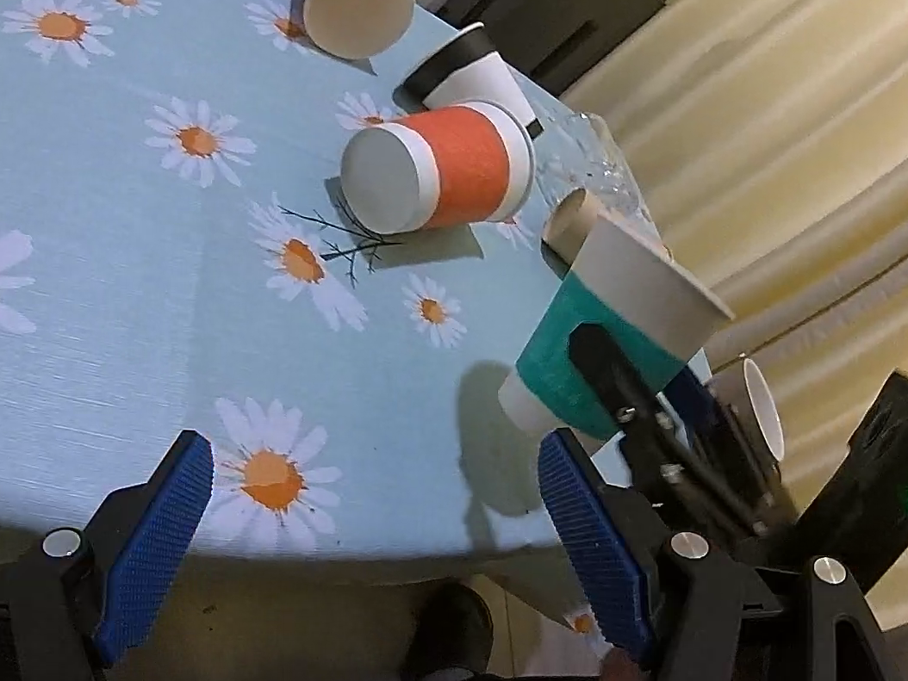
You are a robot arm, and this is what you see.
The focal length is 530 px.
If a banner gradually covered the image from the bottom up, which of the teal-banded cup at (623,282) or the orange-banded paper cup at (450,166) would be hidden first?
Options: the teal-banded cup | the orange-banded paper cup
the teal-banded cup
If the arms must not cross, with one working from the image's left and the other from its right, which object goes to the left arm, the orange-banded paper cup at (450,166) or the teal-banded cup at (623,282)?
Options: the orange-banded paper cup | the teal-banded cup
the orange-banded paper cup
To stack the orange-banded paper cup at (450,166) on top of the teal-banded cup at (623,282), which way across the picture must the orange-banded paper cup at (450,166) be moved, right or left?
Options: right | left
right
